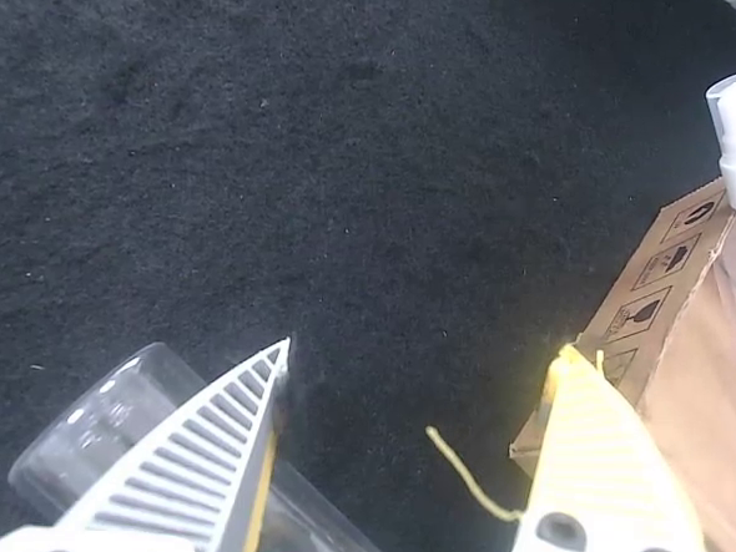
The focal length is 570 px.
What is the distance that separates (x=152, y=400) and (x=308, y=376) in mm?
54

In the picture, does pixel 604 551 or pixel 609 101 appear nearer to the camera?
pixel 604 551

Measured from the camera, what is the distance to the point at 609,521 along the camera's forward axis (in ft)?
0.25

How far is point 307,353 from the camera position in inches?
6.83

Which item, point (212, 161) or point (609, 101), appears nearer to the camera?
point (212, 161)

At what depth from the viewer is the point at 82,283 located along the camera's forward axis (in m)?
0.16

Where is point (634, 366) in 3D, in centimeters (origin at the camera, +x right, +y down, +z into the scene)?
(8.0, 2.7, 17.1)

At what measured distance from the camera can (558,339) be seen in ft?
0.69

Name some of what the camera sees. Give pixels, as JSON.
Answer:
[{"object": "clear bottle", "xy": [100, 419]}]

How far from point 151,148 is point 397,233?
8.6cm

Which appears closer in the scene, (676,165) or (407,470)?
(407,470)

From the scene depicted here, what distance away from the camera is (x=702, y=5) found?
1.113 feet

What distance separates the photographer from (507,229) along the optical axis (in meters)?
0.22

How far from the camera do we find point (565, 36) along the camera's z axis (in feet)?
0.92

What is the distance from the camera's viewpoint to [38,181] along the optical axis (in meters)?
0.16

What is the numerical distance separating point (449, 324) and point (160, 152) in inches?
4.36

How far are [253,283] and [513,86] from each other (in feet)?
0.50

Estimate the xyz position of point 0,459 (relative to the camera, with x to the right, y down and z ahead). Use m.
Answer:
(-0.089, 0.044, 0.137)
